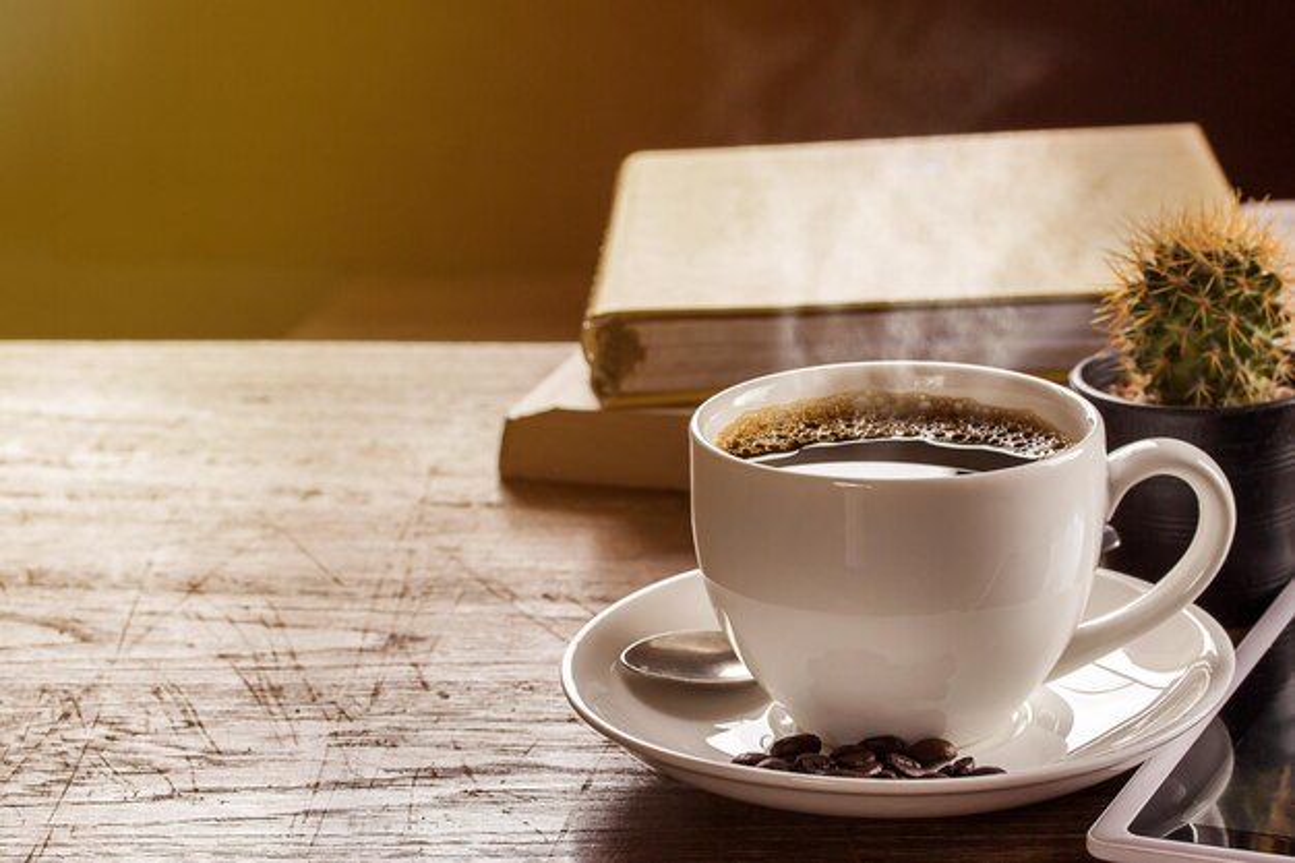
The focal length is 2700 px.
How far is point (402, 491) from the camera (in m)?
0.781
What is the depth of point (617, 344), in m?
0.765
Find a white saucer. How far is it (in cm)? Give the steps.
Position in the image: (1029, 750)
Edge pixels: (569, 700), (1209, 712)
Apparent span = sqrt((1209 - 569)^2 + (712 - 700)^2) = 640 px
True span: about 13.8 cm
Depth = focal length * true span / apparent span = 2700 * 13.8 / 640 = 58.2 cm
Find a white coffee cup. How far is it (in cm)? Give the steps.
Position in the image: (929, 561)
Edge pixels: (706, 574), (1231, 532)
Apparent span = sqrt((1231 - 706)^2 + (574 - 532)^2) = 527 px
True span: about 10.9 cm
Depth = focal length * true span / apparent span = 2700 * 10.9 / 527 = 55.8 cm
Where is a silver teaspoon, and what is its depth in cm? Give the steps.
Position in the image: (712, 652)
Edge pixels: (629, 669), (1118, 545)
Apparent span = sqrt((1118 - 629)^2 + (669 - 545)^2) = 504 px
True span: about 11.3 cm
Depth = focal length * true span / apparent span = 2700 * 11.3 / 504 = 60.5 cm
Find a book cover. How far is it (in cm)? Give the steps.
Position in the image: (869, 249)
Edge pixels: (590, 299), (1229, 193)
Apparent span = sqrt((1229 - 590)^2 + (299 - 193)^2) = 648 px
True span: about 19.9 cm
Depth = focal length * true span / apparent span = 2700 * 19.9 / 648 = 82.9 cm
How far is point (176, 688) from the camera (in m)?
0.635
